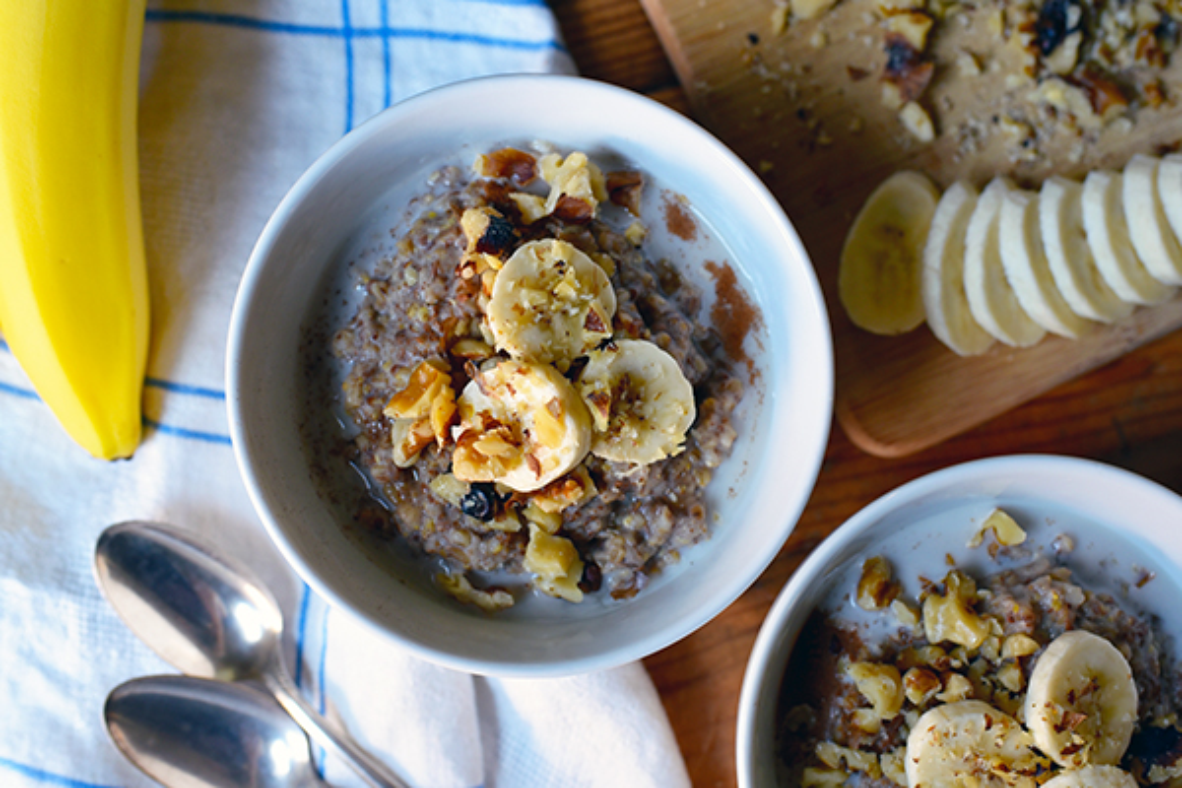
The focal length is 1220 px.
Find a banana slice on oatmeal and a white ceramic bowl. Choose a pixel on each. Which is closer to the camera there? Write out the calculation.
Banana slice on oatmeal: pixel (519, 426), depth ≈ 27.2 cm
White ceramic bowl: pixel (369, 213), depth ≈ 30.8 cm
Depths: 27.2 < 30.8
Closer to the camera: banana slice on oatmeal
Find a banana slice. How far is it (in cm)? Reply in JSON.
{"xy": [952, 274], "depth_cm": 34.4}
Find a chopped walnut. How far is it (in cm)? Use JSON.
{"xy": [422, 412], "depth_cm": 27.8}
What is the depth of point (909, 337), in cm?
34.9
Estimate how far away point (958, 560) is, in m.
0.319
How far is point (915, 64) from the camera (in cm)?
35.1
